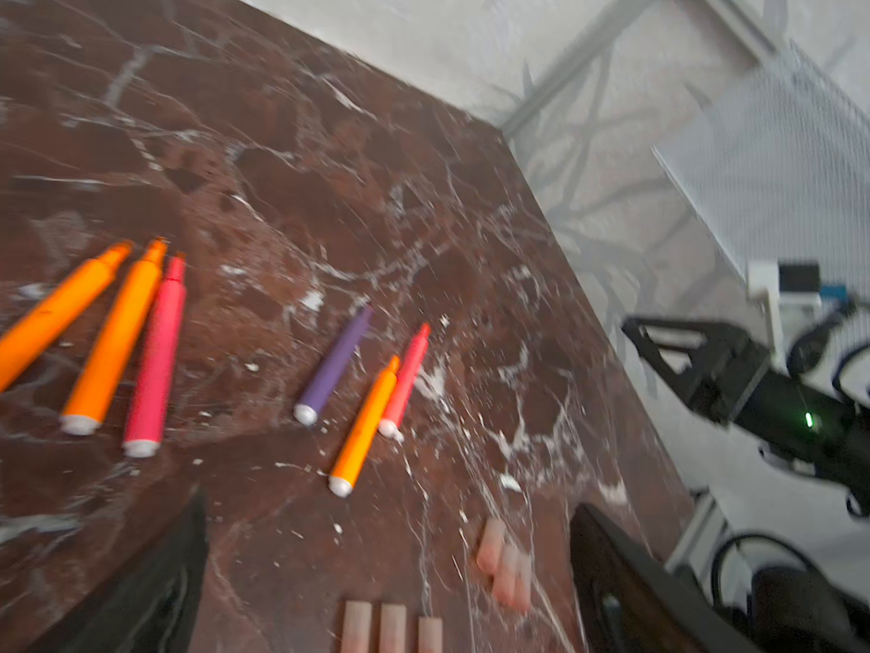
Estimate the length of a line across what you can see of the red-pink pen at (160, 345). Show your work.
Physical size ≈ 12.0 cm
Opposite edges: (139, 457), (179, 254)
Size in the image = √((179 - 139)² + (457 - 254)²) = 207 px
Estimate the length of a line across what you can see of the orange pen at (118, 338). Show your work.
Physical size ≈ 11.9 cm
Opposite edges: (74, 433), (165, 241)
Size in the image = √((165 - 74)² + (433 - 241)²) = 212 px
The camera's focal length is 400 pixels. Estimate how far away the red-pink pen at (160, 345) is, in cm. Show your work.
Distance from the camera = focal length · physical size / size in the image = 400 · 12.0 / 207 = 23.2 cm
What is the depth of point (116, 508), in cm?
20.0
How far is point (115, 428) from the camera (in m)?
0.214
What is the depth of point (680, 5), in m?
0.673
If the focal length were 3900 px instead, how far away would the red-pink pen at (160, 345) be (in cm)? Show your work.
Distance from the camera = focal length · physical size / size in the image = 3900 · 12.0 / 207 = 226.1 cm
